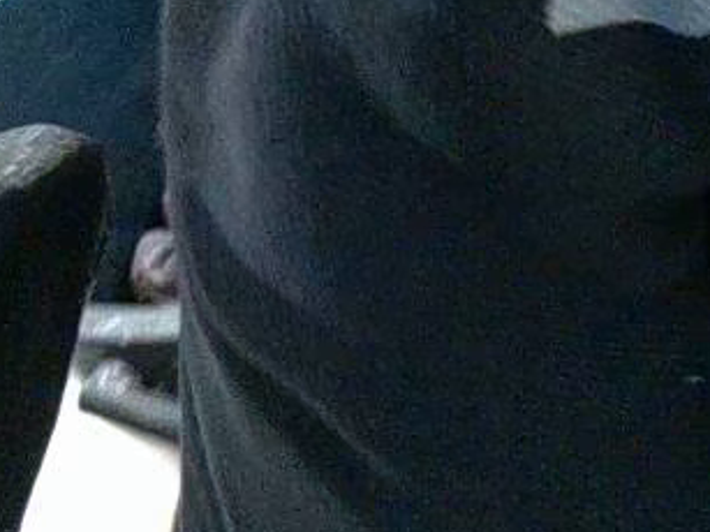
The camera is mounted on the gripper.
[request] Point (477, 505) and point (227, 459): distance in millimeters? No need to be exact. Reply in plain English.
[reply] approx 38 millimeters
[request] For this image, determine the depth of point (338, 65). Report lengths in millimeters. No need to be exact. Reply in plain English.
[reply] It's roughly 75 millimeters from the lens.
[request] I need the depth offset of point (227, 459) relative to point (477, 505), please. Report lengths in millimeters. No need to be exact. Reply in plain English.
[reply] About 21 millimeters.
[request] Tell me the distance between the camera and point (398, 204). Report lengths in millimeters. No need to be exact. Reply in plain English.
[reply] Somewhere near 85 millimeters.
